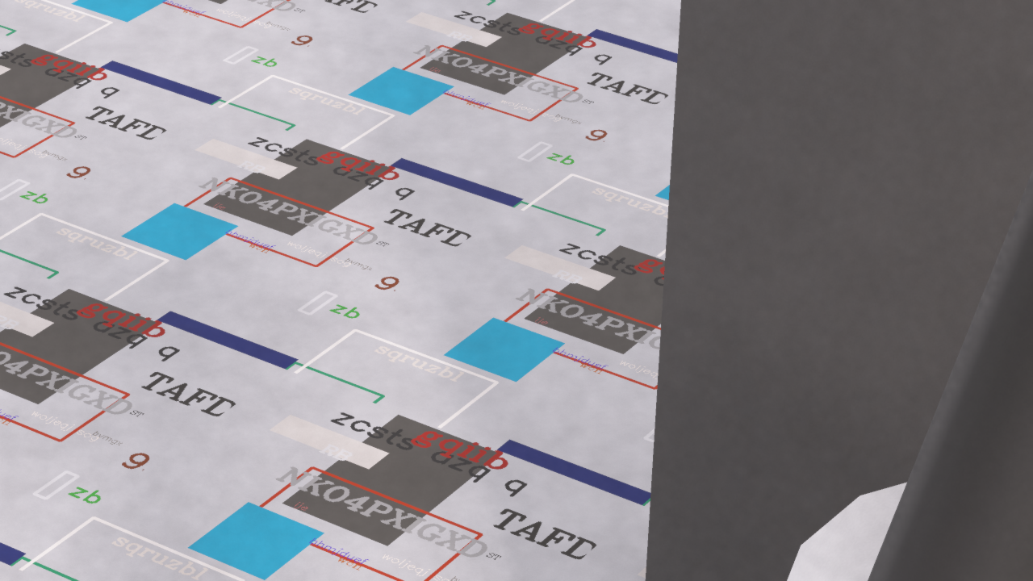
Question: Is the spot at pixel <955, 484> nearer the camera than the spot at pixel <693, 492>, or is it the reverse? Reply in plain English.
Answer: The closer one is the spot at pixel <955, 484>.

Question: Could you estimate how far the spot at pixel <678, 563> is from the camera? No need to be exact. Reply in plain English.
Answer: Its depth is about 1.9 m.

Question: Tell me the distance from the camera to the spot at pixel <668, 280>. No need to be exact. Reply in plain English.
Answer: Looks like 1.8 m.

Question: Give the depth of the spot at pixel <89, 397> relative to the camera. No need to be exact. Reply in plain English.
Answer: Estimated at 2.6 m.

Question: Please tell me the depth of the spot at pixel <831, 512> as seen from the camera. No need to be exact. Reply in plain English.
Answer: About 1.8 m from the camera.

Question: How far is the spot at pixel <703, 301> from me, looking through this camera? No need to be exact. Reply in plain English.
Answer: Maybe 1.8 m.

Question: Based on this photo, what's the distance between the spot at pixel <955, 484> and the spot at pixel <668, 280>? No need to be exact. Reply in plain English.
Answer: That's roughly 1.1 m.

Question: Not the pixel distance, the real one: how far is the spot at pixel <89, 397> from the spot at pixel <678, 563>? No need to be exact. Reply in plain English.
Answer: Close to 0.8 m.

